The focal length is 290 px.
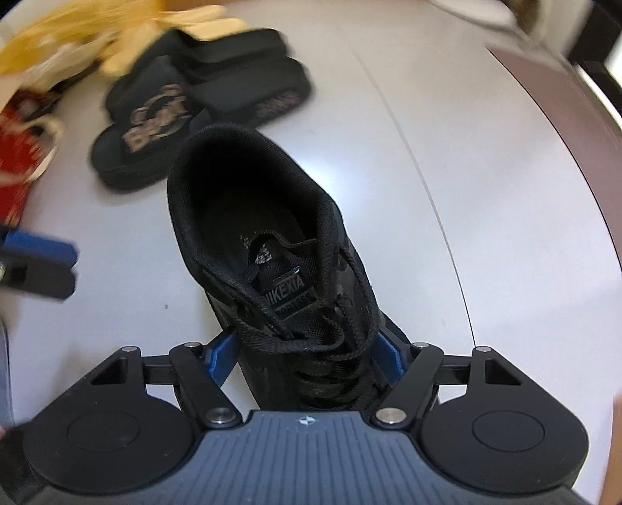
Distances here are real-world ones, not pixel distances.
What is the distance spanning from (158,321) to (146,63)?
12.33 inches

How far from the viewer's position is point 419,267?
240mm

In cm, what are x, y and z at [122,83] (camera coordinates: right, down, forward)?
(-26.6, -25.7, 28.8)

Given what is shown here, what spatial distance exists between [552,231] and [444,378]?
31.0 centimetres

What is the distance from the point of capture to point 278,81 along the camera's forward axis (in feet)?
0.90

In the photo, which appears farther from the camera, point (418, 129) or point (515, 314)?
point (418, 129)

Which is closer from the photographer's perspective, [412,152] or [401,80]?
[412,152]

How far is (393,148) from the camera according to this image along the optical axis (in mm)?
283

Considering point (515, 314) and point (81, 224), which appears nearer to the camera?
point (515, 314)

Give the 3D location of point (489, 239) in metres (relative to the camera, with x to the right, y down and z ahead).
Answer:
(0.182, -0.024, 0.248)

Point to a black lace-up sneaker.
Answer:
(271, 217)

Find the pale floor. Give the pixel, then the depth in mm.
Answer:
(446,194), 265 mm

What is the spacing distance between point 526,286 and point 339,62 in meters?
0.37

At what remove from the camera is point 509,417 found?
0.05 m

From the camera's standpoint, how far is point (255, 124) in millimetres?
276

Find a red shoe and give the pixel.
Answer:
(19, 155)

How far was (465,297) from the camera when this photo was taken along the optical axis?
23.1 cm

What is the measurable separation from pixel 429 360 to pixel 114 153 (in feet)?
1.14

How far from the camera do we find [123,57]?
312 mm

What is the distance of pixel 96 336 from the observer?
0.22 meters
